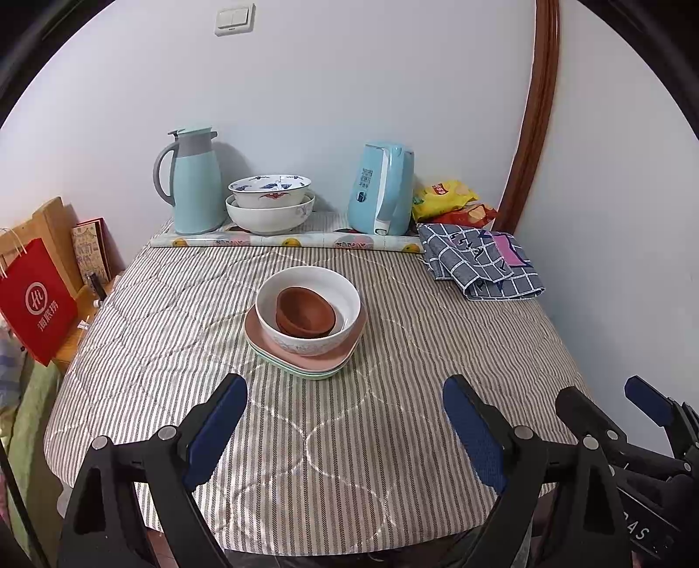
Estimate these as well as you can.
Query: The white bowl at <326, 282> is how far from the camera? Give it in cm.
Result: 35.2
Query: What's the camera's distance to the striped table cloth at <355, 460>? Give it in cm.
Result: 25.1
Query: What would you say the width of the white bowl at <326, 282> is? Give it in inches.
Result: 4.8
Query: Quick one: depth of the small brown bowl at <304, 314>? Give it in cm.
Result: 32.5
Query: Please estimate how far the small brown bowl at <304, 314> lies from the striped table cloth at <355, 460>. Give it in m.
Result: 0.181
